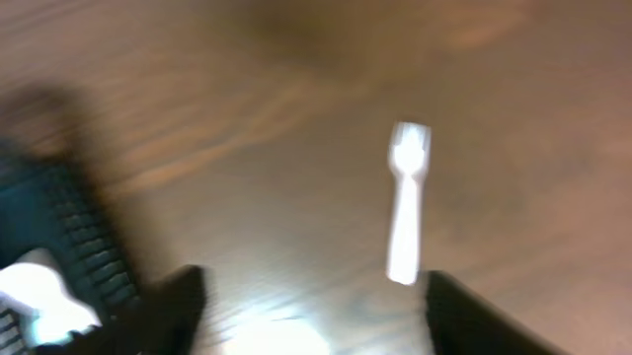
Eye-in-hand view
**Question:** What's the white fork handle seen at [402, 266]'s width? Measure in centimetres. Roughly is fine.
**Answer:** 3

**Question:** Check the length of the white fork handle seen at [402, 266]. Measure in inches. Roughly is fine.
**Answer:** 4

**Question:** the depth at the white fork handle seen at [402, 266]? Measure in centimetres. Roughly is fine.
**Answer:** 33

